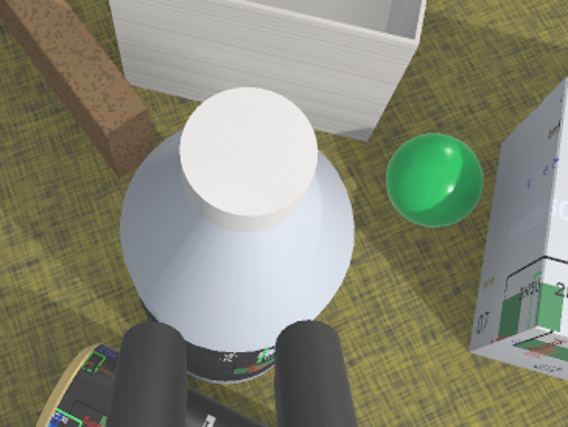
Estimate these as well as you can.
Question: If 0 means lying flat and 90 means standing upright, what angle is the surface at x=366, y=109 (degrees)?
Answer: Approximately 90°

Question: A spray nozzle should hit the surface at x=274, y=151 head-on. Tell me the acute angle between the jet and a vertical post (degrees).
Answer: Approximately 0°

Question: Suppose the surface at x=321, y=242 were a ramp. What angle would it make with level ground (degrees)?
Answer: Approximately 62°

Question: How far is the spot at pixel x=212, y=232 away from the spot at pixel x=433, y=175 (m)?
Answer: Approximately 0.171 meters

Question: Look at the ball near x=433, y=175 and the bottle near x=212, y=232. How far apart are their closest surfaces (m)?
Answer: Approximately 0.053 meters

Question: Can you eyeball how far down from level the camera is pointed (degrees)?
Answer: Approximately 72°

